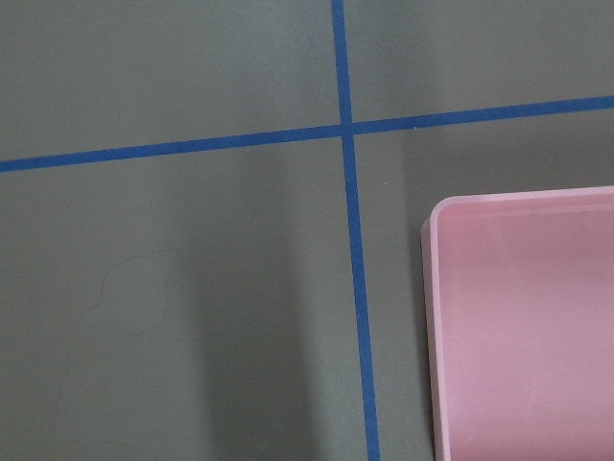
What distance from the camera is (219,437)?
0.39 metres

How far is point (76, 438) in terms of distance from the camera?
0.40 m

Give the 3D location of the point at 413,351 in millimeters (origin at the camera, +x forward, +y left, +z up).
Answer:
(369, -87, -101)

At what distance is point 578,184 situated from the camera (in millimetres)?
357

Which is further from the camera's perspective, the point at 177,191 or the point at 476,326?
the point at 177,191

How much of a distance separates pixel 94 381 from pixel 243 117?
0.27 meters

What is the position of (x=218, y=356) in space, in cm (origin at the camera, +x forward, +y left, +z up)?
(38.6, 7.8, -11.1)

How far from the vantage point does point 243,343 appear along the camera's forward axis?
38.4 cm

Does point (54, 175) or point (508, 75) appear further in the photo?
point (54, 175)

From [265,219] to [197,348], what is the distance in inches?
5.02

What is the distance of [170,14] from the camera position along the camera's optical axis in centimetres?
39.1

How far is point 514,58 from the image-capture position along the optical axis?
362 millimetres

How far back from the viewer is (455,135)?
1.204 feet

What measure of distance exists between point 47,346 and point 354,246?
0.29 meters

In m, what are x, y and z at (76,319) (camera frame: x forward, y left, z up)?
(0.399, 0.209, -0.081)

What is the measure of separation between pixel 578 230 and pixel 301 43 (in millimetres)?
274

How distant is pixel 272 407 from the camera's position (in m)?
0.38

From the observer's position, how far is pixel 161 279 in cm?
39.1

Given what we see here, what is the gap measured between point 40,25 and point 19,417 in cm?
35.9

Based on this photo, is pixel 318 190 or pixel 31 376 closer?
pixel 318 190

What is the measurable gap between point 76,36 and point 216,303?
272mm
